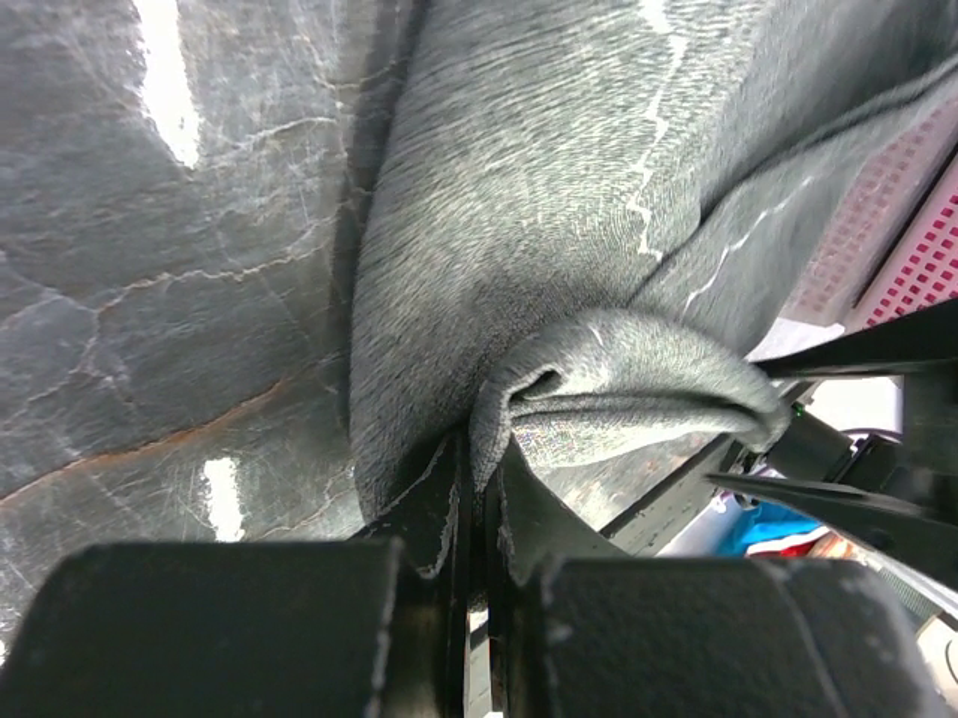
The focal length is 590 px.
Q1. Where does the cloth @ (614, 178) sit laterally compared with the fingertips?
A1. For the cloth @ (614, 178): 3.0 cm right.

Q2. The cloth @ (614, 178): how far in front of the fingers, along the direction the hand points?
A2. Roughly 3.5 cm.

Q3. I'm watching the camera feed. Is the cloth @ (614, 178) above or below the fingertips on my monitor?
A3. The cloth @ (614, 178) appears above the fingertips in the photo.

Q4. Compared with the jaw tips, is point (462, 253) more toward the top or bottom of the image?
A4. Point (462, 253) is nearer the top of the image than the jaw tips.

